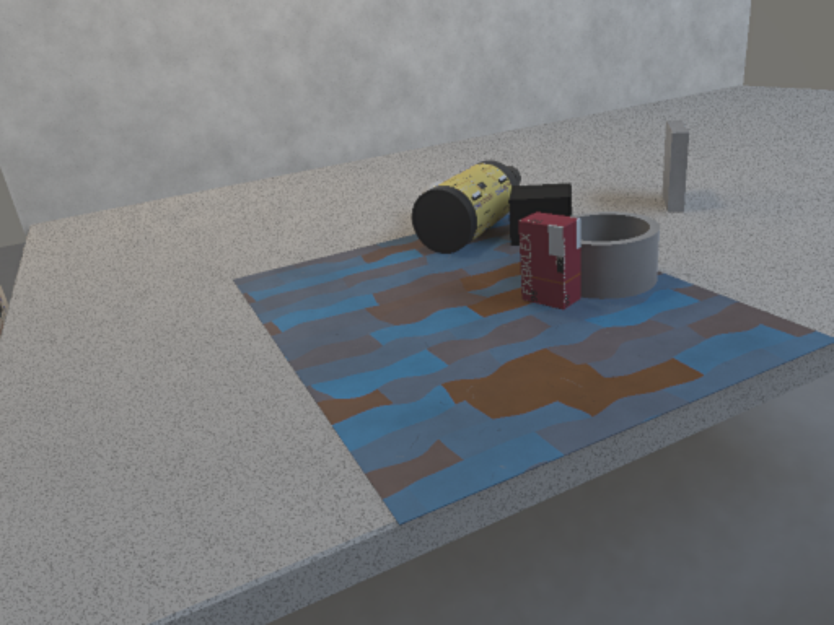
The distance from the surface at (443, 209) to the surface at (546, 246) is 17.0 centimetres.
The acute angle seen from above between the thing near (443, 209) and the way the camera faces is 33 deg.
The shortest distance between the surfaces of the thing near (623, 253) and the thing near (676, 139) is 16.3 centimetres.
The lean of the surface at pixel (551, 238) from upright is 0 deg.
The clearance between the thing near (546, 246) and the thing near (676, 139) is 25.6 centimetres.
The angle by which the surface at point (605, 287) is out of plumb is 0 deg.
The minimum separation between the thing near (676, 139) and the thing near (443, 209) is 16.4 centimetres.
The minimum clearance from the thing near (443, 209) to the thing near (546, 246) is 11.2 centimetres.
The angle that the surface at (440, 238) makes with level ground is 90 deg.
